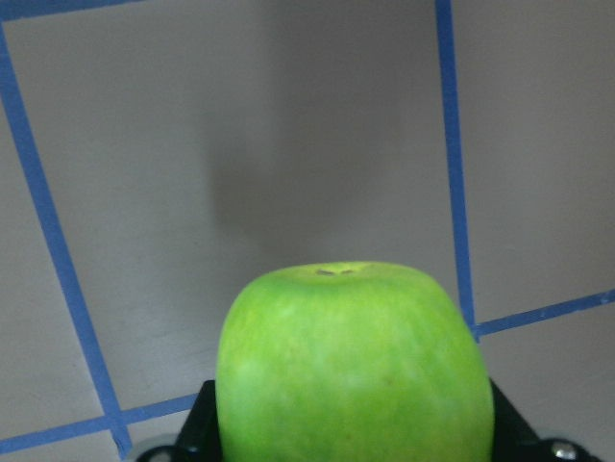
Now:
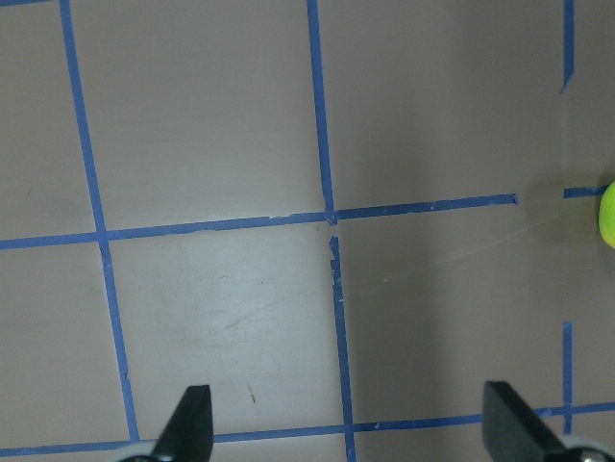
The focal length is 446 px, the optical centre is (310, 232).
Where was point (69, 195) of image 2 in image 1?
[50, 368]
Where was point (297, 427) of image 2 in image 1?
out of view
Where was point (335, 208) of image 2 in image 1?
[477, 320]
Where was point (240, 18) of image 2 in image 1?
[326, 44]
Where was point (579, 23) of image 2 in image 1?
out of view
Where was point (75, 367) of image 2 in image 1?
out of view
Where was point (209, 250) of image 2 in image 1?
hidden
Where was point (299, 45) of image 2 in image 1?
[422, 83]
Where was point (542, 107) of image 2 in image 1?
out of view
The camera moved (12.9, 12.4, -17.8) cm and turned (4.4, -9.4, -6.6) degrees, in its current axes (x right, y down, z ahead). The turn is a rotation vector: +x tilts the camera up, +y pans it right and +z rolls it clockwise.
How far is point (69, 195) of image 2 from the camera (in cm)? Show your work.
Match in image 1: (50, 368)
Lens distortion: small
Without the rotation = (50, 368) rotated by (-4.4, 9.4, 6.6) degrees = (121, 369)
Parallax in y = 369 - 195 = 174 px
Pixels from centre = 369 - 232 = 137 px
Depth = (focal length * move down - pixels from centre * move ahead) / parallax = (446 * 12.4 - 137 * (-17.8)) / 174 = (5530.4 - (-2438.6)) / 174 = 7969 / 174 = 45.8 cm
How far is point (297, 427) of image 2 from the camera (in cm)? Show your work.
Match in image 1: out of view, so can't triangulate
Depth by eye ≈ 49.5 cm
